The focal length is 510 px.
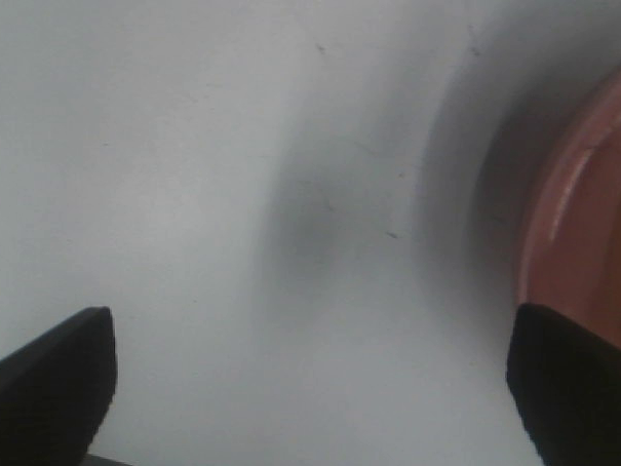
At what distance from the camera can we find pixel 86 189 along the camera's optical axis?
21.5cm

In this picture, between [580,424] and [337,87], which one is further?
[337,87]

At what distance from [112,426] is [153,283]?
0.240 feet

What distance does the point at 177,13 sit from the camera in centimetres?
19.8

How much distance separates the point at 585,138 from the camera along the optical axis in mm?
204

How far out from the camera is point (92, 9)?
199mm

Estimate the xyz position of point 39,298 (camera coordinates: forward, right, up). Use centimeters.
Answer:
(22.7, -11.8, -2.8)

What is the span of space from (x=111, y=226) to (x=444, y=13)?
160mm

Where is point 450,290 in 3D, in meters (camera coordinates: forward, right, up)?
(0.220, 0.060, -0.025)

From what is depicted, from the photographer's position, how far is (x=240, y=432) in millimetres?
240

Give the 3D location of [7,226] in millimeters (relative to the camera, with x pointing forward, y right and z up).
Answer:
(220, -128, 3)

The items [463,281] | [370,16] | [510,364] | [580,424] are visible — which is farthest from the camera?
[463,281]

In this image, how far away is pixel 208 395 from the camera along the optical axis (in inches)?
9.33

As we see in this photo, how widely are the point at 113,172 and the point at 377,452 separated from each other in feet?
0.56

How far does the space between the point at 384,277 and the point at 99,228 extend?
12.3 centimetres

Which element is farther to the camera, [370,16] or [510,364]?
[370,16]

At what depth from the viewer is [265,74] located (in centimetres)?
20.2

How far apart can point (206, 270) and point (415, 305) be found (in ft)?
0.30

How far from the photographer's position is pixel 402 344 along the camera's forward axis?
0.743 feet

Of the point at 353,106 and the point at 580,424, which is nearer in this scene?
the point at 580,424

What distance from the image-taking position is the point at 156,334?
230mm

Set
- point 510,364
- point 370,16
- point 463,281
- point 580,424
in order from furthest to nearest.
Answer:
point 463,281, point 370,16, point 510,364, point 580,424

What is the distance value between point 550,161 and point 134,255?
6.95 inches
